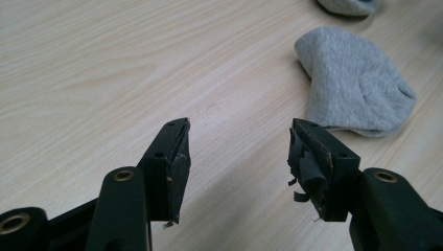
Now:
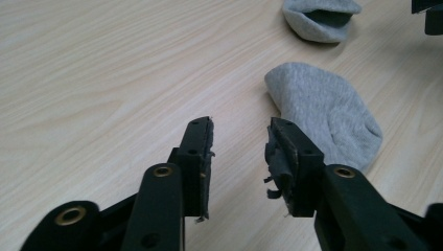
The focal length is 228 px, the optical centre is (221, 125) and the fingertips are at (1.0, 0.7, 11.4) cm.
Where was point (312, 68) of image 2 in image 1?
[344, 33]
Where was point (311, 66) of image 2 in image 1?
[343, 31]
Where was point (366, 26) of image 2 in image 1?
[395, 2]
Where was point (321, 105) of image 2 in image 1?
[353, 68]
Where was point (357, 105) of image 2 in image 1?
[389, 70]
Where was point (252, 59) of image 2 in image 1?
[280, 30]
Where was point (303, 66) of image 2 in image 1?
[335, 30]
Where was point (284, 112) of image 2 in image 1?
[315, 74]
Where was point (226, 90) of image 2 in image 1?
[255, 57]
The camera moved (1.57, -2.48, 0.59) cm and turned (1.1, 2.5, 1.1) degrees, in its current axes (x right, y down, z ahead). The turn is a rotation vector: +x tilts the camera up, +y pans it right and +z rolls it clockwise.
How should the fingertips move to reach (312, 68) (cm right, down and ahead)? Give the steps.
In image 1: (344, 33)
Lens distortion: small
With the camera's turn undone = (344, 33) rotated by (-1.1, -2.5, -1.1) degrees = (329, 38)
Shift in y = 38 - 68 = -30 px
Pixels from centre = 38 - 125 = -87 px
Depth = (focal length * move down - pixels from centre * move ahead) / shift = (228 * (-2.48) - (-87) * 0.59) / (-30) = (-565.44 - (-51.33)) / (-30) = -514.11 / (-30) = 17.1 cm
Right of the camera = (x - centre x) * depth / focal length = (312 - 221) * 17.1 / 228 = 6.8 cm
Down from the camera = (y - centre y) * depth / focal length = (68 - 125) * 17.1 / 228 = -4.3 cm
Offset = (right, down, depth) - fingertips = (6.8, -4.3, 17.1) - (1.0, 0.7, 11.4) = (5.8, -5.0, 5.7) cm
If I closed now, would that point be between the fingertips? no
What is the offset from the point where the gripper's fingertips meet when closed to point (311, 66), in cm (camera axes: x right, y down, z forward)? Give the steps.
In image 1: (343, 31)
Lens distortion: small
With the camera's turn undone = (343, 31) rotated by (-1.1, -2.5, -1.1) degrees = (328, 36)
Shift in y = 36 - 66 = -30 px
Pixels from centre = 36 - 125 = -89 px
Depth = (focal length * move down - pixels from centre * move ahead) / shift = (228 * (-2.48) - (-89) * 0.59) / (-30) = (-565.44 - (-52.51)) / (-30) = -512.93 / (-30) = 17.1 cm
Right of the camera = (x - centre x) * depth / focal length = (311 - 221) * 17.1 / 228 = 6.8 cm
Down from the camera = (y - centre y) * depth / focal length = (66 - 125) * 17.1 / 228 = -4.4 cm
Offset = (right, down, depth) - fingertips = (6.8, -4.4, 17.1) - (1.0, 0.7, 11.4) = (5.8, -5.1, 5.7) cm
If I closed now, would that point be between the fingertips? no
